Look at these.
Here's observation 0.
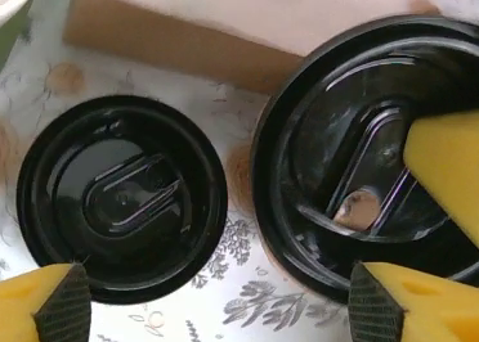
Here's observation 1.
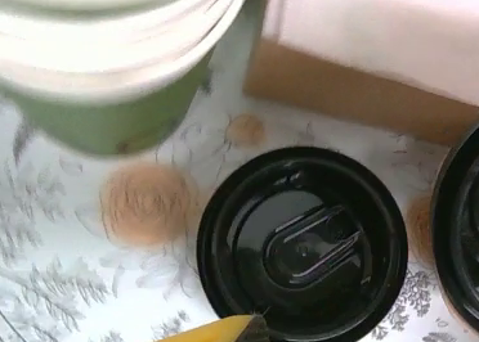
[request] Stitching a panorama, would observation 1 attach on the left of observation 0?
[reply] yes
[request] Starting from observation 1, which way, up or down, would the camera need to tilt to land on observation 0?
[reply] down
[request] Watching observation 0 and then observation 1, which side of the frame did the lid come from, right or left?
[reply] left
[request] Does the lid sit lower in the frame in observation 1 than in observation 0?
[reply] yes
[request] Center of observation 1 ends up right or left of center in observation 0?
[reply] left
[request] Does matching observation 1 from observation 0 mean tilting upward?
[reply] yes
